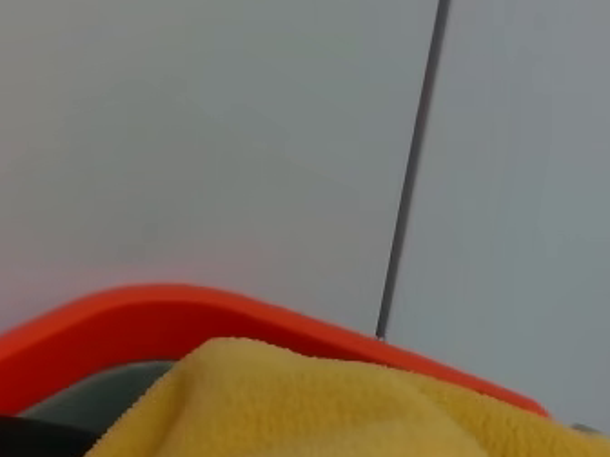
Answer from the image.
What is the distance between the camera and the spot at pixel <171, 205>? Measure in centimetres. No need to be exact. roughly 36 centimetres
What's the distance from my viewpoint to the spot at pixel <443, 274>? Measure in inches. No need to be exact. roughly 17 inches
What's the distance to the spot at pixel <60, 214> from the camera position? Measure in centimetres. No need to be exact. roughly 34 centimetres
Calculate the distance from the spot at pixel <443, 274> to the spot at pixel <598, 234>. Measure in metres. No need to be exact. roughly 0.07 metres
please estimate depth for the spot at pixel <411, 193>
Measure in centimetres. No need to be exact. roughly 41 centimetres
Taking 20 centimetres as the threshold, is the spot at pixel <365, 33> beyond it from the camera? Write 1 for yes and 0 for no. 1
